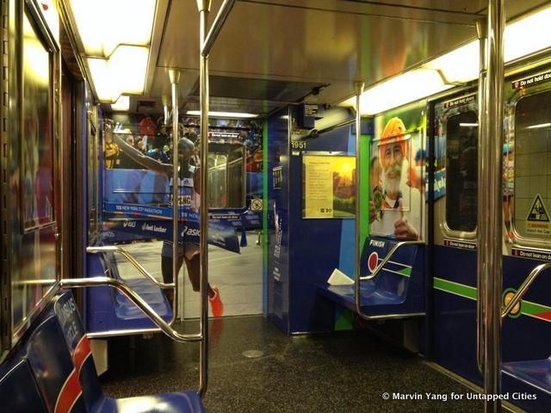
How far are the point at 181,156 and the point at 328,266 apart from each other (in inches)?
74.2

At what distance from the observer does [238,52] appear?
278 centimetres

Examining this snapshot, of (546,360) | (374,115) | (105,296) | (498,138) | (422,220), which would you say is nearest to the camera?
(498,138)

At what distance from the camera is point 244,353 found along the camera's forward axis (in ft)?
12.8

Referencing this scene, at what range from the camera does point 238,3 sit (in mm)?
2055

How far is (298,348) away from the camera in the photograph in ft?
13.2

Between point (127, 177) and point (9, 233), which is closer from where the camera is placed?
point (9, 233)

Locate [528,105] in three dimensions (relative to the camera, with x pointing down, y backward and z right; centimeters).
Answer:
(-60, -279, 150)

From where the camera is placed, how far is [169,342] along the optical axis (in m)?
4.28

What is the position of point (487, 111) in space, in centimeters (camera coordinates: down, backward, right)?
(-22, -110, 50)

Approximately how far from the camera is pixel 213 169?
16.5 feet

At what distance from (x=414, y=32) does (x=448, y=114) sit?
1.21 m

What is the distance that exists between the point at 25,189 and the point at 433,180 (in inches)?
119

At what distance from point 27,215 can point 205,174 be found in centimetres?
57

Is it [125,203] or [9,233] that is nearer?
[9,233]

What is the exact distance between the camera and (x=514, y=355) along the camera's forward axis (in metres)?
2.88

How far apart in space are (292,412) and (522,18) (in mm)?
2471

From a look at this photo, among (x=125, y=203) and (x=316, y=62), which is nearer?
(x=316, y=62)

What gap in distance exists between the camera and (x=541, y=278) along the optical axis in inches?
107

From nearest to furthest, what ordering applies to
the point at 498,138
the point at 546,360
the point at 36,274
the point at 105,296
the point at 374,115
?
the point at 498,138 < the point at 36,274 < the point at 546,360 < the point at 105,296 < the point at 374,115

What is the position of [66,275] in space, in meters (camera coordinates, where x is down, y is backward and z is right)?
(0.45, -3.04, -1.35)

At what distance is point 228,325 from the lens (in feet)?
15.4

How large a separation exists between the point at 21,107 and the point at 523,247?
2.68 meters
